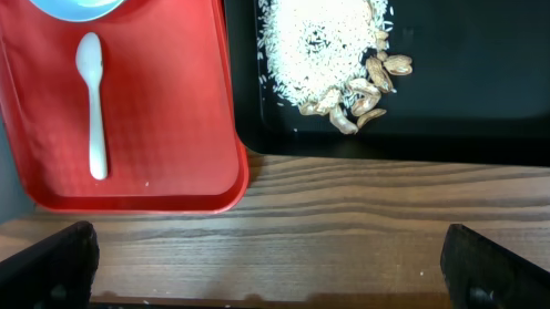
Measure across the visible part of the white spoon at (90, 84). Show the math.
Actual span ≈ 15.7 cm
Edges: (88, 33), (94, 177)
Apparent span = sqrt((94 - 88)^2 + (177 - 33)^2) = 144 px
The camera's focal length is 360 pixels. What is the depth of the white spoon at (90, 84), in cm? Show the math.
Depth = focal length * actual span / apparent span = 360 * 15.7 / 144 = 39.2 cm
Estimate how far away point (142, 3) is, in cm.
34.1
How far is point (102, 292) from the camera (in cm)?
44.8
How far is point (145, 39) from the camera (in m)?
0.348
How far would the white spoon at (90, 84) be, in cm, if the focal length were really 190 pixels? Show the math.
Depth = focal length * actual span / apparent span = 190 * 15.7 / 144 = 20.7 cm
